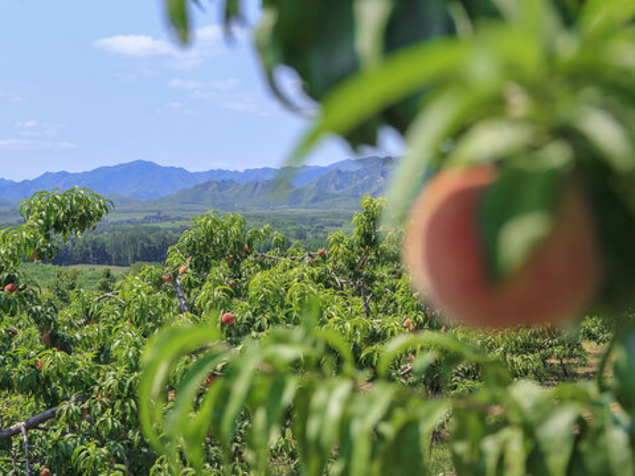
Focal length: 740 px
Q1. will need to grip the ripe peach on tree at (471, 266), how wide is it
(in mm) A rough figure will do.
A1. About 80mm across.

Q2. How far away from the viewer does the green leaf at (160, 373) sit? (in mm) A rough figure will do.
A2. 414mm, roughly.

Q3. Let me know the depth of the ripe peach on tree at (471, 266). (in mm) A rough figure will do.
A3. The camera is 295mm from the ripe peach on tree at (471, 266).

